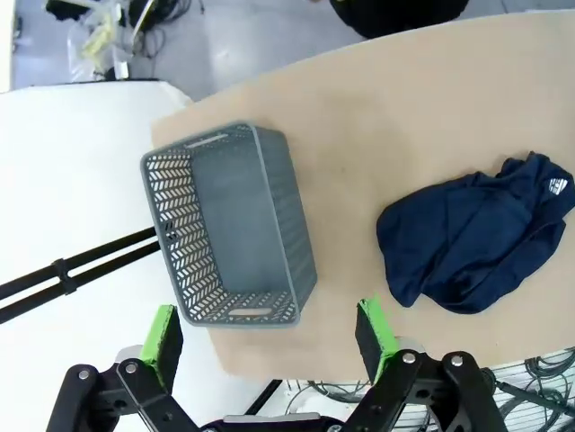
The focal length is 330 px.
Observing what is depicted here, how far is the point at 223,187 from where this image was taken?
0.59m

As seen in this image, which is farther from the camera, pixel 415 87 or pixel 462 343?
pixel 462 343

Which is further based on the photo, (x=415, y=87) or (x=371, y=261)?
(x=371, y=261)

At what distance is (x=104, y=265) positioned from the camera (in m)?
0.58

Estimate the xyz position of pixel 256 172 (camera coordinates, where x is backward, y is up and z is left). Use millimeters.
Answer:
(-562, 80, 54)

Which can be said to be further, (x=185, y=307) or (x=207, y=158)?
(x=207, y=158)

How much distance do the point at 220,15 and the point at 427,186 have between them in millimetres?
1483

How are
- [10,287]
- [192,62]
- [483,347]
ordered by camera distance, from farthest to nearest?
[192,62] → [483,347] → [10,287]

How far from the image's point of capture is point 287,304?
530 millimetres

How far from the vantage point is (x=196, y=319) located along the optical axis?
0.54 meters

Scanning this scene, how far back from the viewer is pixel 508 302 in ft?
1.48

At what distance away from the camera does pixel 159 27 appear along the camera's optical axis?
1.57 meters

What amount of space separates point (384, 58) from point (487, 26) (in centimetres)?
18.0

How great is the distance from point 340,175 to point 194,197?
281mm

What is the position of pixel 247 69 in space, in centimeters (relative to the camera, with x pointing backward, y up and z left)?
(-145.7, 71.5, 19.4)

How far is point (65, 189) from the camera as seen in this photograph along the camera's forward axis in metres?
0.85

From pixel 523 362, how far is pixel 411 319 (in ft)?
1.28

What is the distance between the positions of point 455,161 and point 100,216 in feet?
3.12

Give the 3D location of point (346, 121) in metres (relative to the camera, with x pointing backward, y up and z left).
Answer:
(-0.491, 0.151, -0.092)

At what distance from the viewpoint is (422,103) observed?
44.1cm

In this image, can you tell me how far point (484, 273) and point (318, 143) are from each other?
1.071 ft

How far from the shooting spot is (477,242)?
0.41m

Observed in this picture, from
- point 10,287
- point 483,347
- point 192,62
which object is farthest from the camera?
point 192,62
